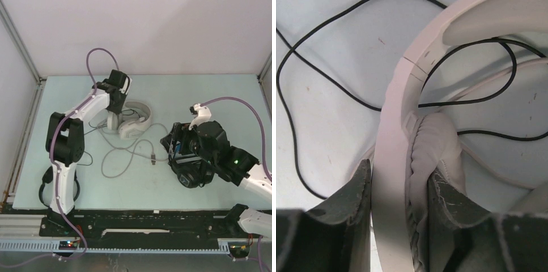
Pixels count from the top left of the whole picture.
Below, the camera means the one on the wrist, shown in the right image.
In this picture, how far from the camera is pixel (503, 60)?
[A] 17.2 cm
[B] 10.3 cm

[A]

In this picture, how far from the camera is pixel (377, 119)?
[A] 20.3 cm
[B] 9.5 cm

[A]

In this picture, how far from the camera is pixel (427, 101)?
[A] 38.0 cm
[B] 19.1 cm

[B]

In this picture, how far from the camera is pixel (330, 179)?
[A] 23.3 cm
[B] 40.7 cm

[A]

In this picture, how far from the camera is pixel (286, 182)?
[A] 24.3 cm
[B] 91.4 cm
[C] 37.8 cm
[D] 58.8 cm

[A]

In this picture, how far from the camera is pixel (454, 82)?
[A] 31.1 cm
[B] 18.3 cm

[B]

